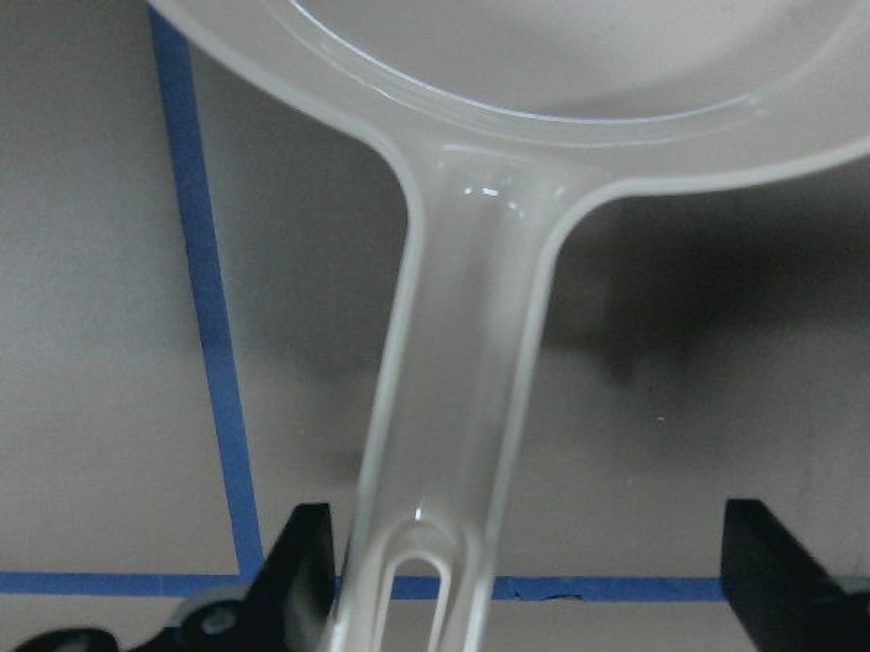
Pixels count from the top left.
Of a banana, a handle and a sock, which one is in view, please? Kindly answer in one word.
Handle
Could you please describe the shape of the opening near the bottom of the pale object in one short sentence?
It is a narrow slot with a rounded top.
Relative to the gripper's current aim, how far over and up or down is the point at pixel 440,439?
2.1 cm left; 1.4 cm up
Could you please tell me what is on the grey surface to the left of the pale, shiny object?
A blue stripe
